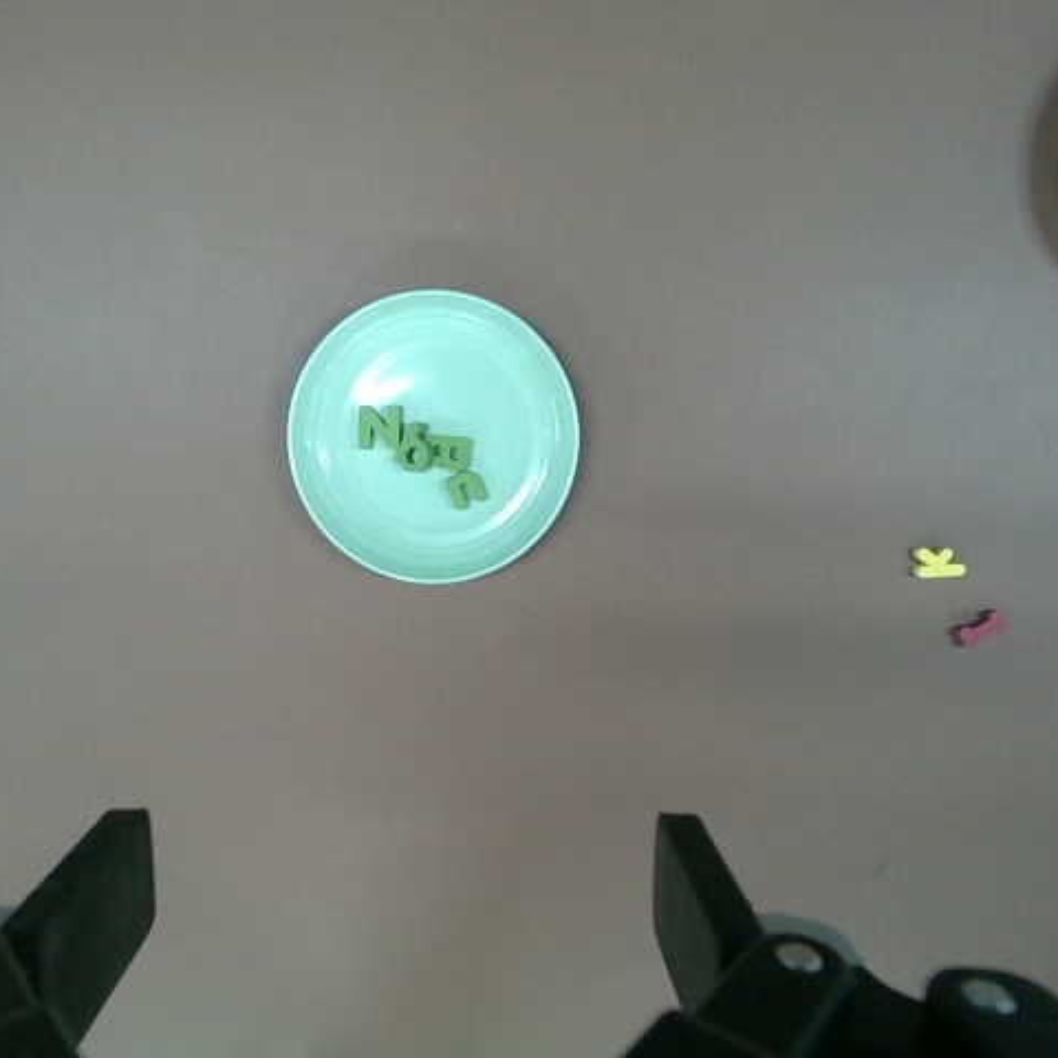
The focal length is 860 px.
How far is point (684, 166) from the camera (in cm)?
57.6
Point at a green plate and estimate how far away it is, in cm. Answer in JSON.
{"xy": [508, 351], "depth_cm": 58.7}
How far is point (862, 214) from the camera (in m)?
0.578
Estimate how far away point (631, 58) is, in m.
0.567
